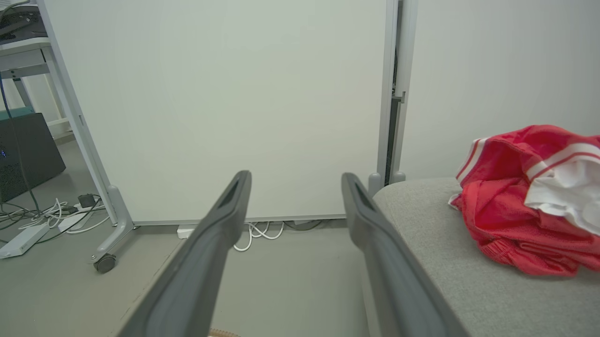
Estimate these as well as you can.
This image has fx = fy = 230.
Camera-wise, the spot at (292, 36) or the spot at (123, 253), which is closer?
A) the spot at (123, 253)
B) the spot at (292, 36)
Answer: B
Is the spot at (510, 324) nearer the camera than the spot at (427, 92) is?
A) Yes
B) No
Answer: A
Work out how far the spot at (510, 324) is from the spot at (86, 245).
A) 0.750 m
B) 1.280 m
Answer: B
Who is nearer to the camera, the spot at (86, 245) or the spot at (66, 75)?
A) the spot at (66, 75)
B) the spot at (86, 245)
Answer: A
